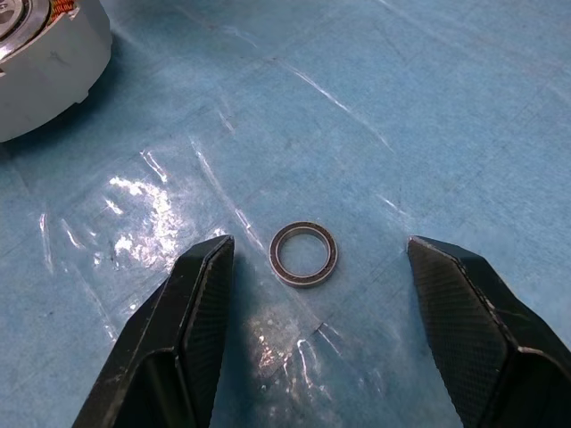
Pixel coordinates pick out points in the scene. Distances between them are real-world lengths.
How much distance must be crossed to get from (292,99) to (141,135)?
61 mm

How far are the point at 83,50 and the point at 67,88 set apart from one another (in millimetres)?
16

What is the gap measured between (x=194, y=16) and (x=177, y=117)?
0.215ft

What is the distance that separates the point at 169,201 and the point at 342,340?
0.238ft

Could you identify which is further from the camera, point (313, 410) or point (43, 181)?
point (43, 181)

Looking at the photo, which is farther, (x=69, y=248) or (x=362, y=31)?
(x=362, y=31)

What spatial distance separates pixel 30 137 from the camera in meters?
0.14

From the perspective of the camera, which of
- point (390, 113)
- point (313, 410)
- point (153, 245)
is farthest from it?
point (390, 113)

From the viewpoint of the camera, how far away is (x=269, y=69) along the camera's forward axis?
5.92 inches

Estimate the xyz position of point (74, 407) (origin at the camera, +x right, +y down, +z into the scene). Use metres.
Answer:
(-0.057, 0.052, 0.095)

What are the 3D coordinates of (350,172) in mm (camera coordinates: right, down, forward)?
(24, -16, 124)

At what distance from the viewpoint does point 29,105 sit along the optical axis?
11.8 centimetres

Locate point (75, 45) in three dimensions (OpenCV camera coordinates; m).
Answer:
(-0.074, -0.061, 0.123)

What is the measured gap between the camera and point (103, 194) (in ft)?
0.41

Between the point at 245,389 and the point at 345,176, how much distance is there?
7.5 centimetres

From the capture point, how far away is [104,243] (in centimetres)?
11.8

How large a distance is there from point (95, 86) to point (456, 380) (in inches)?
6.57

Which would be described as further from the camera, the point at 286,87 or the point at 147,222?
the point at 286,87

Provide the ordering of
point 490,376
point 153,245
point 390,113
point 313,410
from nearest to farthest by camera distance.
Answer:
point 490,376 < point 313,410 < point 153,245 < point 390,113

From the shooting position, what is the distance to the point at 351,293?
105mm

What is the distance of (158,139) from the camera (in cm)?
13.5

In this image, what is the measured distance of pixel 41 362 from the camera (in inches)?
3.99

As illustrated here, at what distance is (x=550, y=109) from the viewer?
132mm
